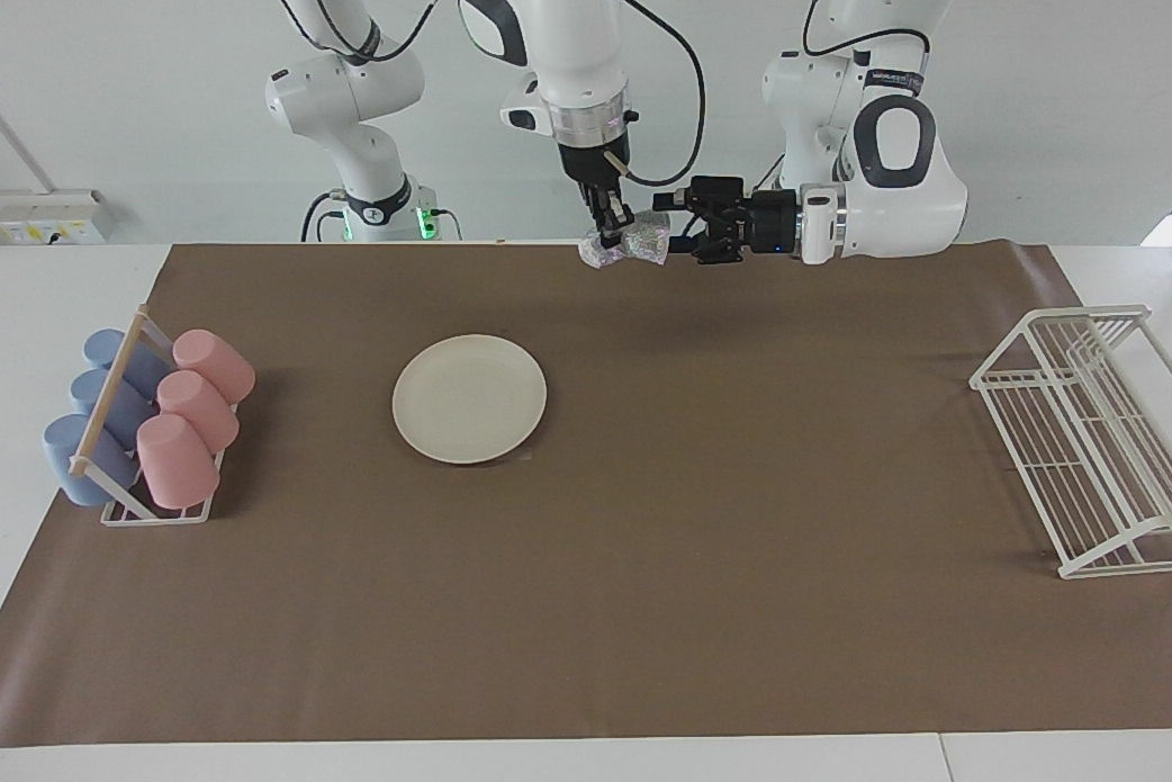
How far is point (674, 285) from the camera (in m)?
1.197
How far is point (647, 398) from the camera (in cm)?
105.9
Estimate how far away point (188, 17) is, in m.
1.498
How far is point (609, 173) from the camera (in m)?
0.716
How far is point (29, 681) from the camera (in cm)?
80.5
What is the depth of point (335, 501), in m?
0.947
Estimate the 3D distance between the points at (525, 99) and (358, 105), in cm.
54.8
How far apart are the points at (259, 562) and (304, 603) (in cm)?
8.9
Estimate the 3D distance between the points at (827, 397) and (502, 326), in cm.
52.7
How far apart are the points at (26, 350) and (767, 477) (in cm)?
115.4
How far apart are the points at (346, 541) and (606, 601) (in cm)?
35.2
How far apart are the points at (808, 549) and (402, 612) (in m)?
0.533
